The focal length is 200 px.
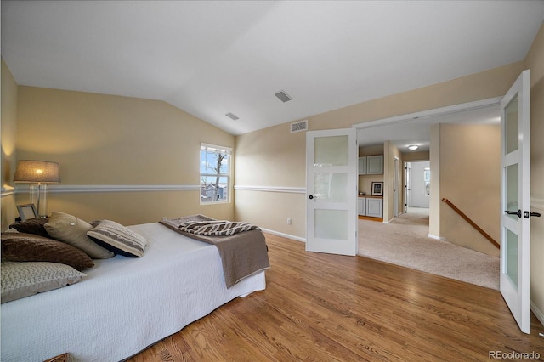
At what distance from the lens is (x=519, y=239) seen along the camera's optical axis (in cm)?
157

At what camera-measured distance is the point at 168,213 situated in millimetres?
3928

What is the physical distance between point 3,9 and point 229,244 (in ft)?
8.45

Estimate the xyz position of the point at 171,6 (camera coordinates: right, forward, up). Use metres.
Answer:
(-0.86, 1.72, 1.50)

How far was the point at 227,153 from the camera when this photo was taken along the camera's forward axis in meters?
4.96

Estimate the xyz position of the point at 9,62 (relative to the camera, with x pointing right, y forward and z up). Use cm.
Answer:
(-280, 215, 127)

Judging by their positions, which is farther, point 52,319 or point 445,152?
point 445,152

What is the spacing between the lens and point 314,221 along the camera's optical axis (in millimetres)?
3357

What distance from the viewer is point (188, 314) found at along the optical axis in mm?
1579

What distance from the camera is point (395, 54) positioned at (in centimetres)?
215

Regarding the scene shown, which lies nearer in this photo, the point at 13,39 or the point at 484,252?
the point at 13,39

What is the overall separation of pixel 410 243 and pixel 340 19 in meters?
3.80

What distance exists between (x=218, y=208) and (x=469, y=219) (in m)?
5.05

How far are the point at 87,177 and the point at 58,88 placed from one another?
1.28 metres

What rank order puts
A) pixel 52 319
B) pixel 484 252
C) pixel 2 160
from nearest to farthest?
pixel 52 319
pixel 2 160
pixel 484 252

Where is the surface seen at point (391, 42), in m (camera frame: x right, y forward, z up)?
(1.19, 2.01, 1.39)

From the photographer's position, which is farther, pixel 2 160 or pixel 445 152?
pixel 445 152

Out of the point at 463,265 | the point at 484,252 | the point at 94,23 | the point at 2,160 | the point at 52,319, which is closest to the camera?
the point at 52,319

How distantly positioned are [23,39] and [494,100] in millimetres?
4704

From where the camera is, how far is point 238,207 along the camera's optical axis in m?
4.97

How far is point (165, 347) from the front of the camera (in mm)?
1392

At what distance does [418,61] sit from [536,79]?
93cm

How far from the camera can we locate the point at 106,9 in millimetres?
1690
